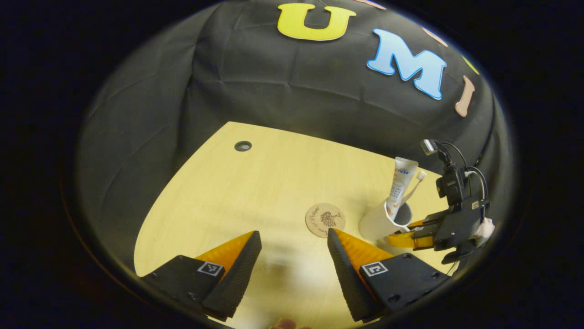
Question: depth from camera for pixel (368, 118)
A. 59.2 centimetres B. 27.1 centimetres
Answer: A

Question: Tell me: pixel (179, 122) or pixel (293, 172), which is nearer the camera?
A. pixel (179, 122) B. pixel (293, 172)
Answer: B

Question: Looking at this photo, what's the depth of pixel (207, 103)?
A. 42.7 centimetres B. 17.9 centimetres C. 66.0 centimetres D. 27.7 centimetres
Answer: C

